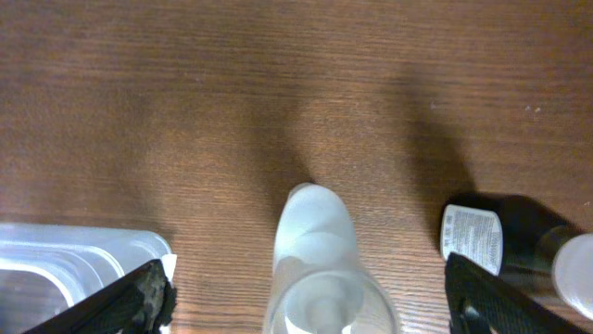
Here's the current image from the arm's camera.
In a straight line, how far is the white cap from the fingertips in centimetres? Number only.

10.2

